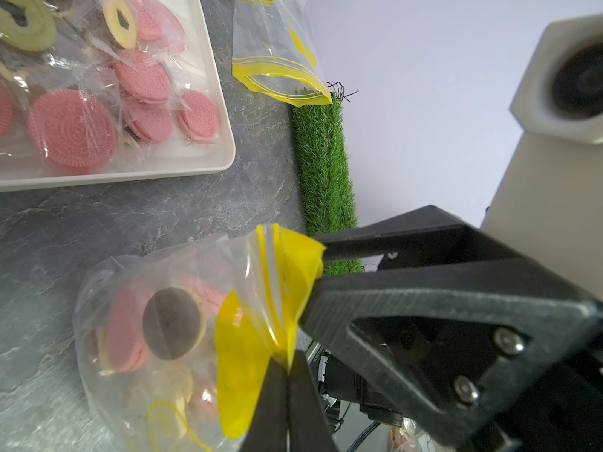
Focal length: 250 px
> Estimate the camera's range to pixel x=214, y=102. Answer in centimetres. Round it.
Looks like 26 cm.
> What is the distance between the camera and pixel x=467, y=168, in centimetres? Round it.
Approximately 56 cm.
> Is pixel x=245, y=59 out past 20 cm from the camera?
Yes
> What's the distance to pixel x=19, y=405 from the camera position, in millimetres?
Close to 130 mm.
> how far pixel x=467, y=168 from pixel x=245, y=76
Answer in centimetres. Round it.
It's about 48 cm.
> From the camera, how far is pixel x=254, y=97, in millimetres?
Looks like 361 mm.
